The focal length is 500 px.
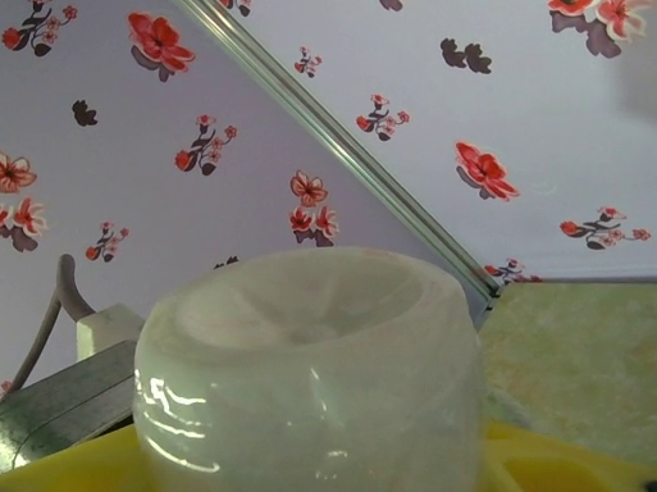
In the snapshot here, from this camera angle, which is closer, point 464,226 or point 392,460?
point 392,460

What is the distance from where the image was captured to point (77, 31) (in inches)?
28.83

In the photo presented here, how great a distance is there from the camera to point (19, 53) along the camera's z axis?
2.297ft

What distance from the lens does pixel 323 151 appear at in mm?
880

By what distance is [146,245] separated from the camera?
2.472ft

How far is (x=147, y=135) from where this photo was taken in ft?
2.511

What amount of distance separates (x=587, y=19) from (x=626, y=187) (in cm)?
22.2

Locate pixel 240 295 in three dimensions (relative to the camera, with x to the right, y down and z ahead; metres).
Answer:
(-0.014, 0.008, 0.081)

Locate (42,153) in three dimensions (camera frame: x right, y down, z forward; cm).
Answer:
(-41.7, -13.5, 70.4)

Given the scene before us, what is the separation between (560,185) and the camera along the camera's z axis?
666 mm

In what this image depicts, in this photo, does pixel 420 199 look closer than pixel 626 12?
No

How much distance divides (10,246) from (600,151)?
2.541ft

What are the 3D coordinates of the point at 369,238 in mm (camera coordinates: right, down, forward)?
(73, -13, 907)

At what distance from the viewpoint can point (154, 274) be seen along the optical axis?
755mm

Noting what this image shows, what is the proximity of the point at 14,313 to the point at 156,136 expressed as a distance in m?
0.330

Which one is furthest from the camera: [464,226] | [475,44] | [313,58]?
[464,226]

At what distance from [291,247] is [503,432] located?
77.3 cm

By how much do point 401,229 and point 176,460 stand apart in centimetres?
88.3

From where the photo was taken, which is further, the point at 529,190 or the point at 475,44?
the point at 529,190

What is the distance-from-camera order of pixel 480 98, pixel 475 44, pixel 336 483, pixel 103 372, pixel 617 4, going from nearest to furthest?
pixel 336 483
pixel 103 372
pixel 617 4
pixel 475 44
pixel 480 98

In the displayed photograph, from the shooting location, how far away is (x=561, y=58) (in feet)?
1.710

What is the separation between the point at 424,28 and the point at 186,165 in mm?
413

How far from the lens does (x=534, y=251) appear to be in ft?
2.673
